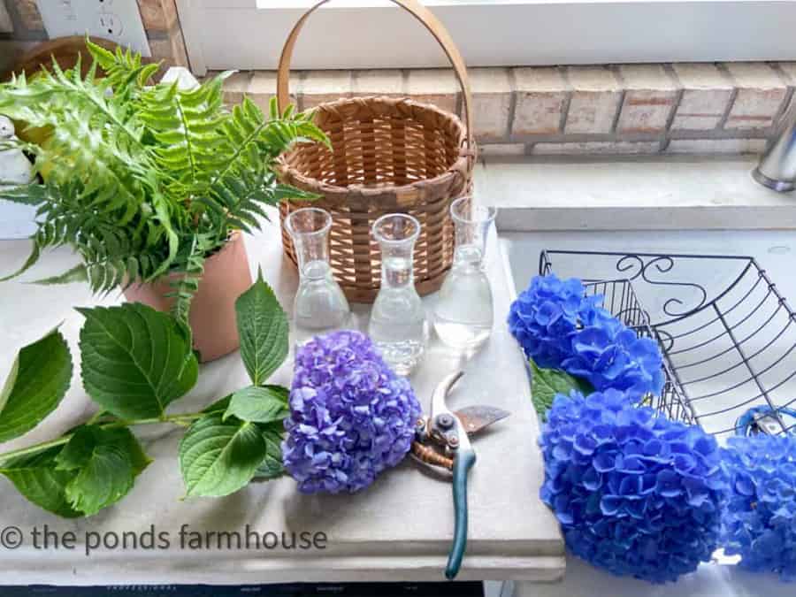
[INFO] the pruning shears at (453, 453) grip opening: 5.6 cm
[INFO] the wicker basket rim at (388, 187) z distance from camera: 94.5 cm
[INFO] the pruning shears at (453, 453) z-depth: 85.4 cm
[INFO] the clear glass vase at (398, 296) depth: 92.4 cm
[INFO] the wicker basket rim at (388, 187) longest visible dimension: 19.2 cm
